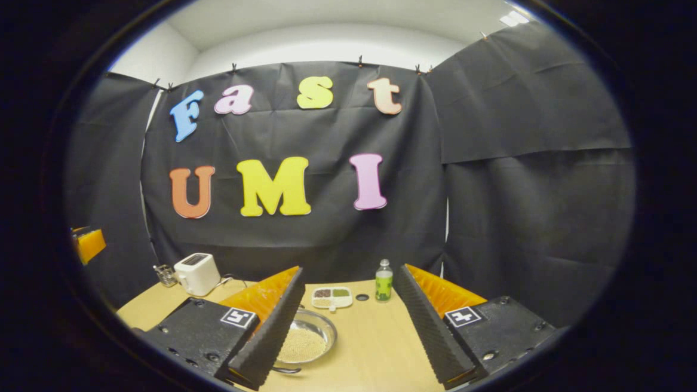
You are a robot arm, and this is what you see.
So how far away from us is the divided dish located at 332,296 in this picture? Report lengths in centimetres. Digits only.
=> 67.6
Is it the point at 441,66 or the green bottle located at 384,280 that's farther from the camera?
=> point at 441,66
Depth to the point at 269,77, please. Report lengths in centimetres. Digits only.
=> 84.7
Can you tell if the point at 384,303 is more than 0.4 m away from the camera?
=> Yes
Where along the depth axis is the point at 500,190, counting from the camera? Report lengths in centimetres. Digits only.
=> 62.3
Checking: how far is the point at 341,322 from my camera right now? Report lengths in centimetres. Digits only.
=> 51.9
